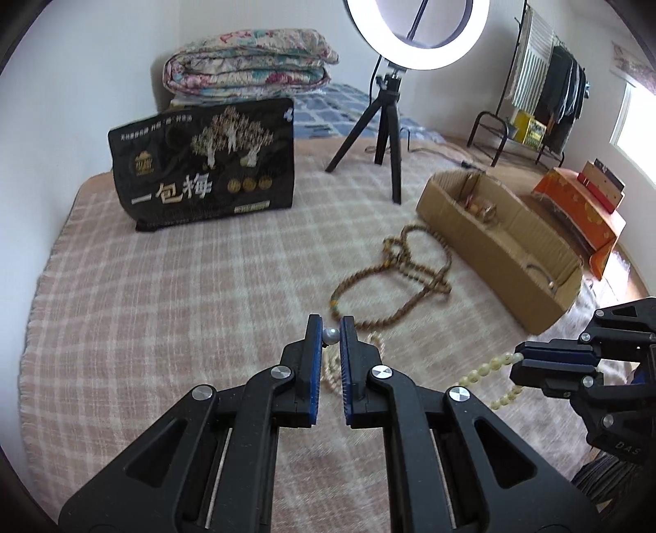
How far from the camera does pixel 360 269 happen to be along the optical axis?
0.278 meters

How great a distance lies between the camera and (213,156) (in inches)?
10.29

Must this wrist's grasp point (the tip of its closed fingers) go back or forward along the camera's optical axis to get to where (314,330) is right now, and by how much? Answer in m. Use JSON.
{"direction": "back", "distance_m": 0.026}

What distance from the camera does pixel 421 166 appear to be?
19.42 inches

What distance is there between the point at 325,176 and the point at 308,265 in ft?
0.652

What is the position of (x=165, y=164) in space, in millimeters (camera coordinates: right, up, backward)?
(-195, 112, -241)

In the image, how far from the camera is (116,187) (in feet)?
0.732

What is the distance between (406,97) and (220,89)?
1380 millimetres

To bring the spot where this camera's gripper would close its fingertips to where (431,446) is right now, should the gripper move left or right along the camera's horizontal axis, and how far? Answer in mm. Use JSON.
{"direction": "right", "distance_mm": 26}

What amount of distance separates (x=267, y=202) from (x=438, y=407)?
303 mm

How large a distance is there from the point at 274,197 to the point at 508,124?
2158 mm

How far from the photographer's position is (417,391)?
0.069 meters

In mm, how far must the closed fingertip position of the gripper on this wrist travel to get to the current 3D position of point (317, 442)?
110

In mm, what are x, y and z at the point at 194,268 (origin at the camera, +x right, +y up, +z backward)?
(-147, -11, -250)

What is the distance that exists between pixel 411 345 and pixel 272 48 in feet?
3.557

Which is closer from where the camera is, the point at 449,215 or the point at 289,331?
the point at 289,331

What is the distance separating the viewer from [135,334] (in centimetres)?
18.6

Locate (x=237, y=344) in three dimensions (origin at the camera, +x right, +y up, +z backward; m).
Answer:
(-0.080, -0.075, -0.203)

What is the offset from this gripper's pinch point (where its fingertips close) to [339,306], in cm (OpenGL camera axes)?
(1.1, -1.2, -11.3)

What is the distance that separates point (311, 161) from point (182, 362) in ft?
1.267

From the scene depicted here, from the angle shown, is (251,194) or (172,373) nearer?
(172,373)

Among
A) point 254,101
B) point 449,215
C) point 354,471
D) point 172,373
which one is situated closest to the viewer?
point 354,471

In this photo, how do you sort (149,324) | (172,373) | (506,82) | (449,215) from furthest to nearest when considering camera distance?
(506,82)
(449,215)
(149,324)
(172,373)

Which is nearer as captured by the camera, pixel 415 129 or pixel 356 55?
pixel 415 129

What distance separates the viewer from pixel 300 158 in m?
0.446

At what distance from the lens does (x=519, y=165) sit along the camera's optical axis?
180.5 centimetres

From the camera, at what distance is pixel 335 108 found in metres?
0.811
